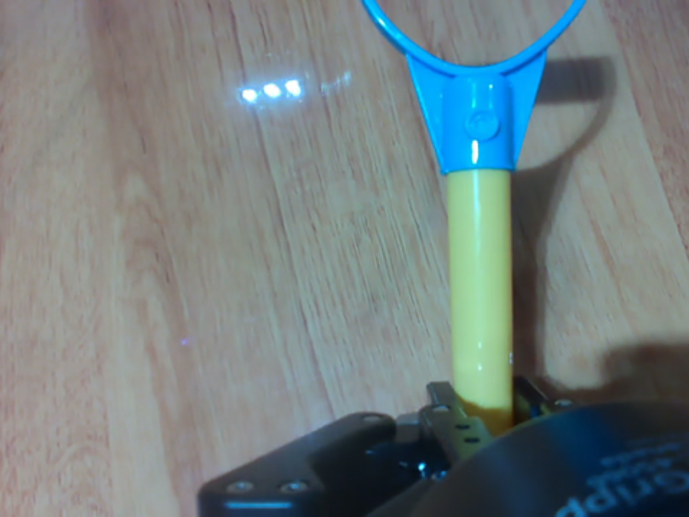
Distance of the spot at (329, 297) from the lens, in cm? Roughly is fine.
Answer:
The depth is 31 cm.
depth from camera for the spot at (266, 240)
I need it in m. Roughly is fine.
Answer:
0.32 m from the camera.
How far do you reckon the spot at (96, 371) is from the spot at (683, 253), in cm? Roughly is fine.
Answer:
About 28 cm, straight-line.
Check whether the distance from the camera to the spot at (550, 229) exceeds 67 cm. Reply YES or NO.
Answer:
NO
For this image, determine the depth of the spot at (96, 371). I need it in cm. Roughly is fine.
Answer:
Around 32 cm.
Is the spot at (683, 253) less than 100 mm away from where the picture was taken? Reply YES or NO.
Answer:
NO
